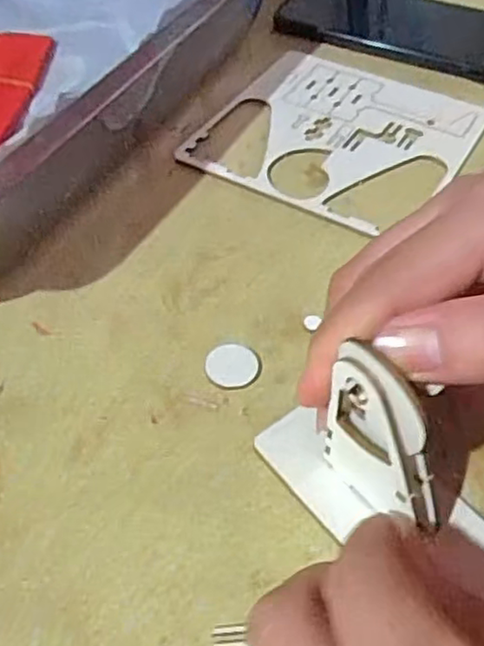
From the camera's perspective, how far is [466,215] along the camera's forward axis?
19.2 centimetres

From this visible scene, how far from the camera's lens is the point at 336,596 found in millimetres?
171

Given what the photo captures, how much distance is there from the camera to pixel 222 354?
283mm

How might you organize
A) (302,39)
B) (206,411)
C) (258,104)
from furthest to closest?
(302,39) > (258,104) > (206,411)

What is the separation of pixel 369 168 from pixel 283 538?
218mm

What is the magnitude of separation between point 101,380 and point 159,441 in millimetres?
39

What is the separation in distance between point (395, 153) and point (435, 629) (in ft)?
0.94

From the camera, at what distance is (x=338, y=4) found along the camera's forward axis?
0.48 meters

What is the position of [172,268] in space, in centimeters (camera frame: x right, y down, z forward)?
(-3.4, -2.7, 31.9)

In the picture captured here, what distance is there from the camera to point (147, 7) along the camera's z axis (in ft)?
1.50

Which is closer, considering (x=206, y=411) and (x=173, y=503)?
(x=173, y=503)

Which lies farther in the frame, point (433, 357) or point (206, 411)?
point (206, 411)

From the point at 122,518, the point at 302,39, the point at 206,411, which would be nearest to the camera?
the point at 122,518

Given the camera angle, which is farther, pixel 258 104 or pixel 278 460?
pixel 258 104

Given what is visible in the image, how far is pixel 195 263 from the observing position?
1.058 ft

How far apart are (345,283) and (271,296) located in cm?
9.2

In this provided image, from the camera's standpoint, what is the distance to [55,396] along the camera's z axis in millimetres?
273

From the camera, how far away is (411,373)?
0.19 metres

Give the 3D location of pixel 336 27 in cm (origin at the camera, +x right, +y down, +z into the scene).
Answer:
(6.9, -21.5, 47.2)

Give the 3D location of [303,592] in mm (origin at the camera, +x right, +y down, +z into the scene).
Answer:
(17, 73, 180)

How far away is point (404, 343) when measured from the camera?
0.614ft

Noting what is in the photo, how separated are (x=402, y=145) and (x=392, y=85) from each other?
0.06m

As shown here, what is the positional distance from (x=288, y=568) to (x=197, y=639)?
3.8 centimetres
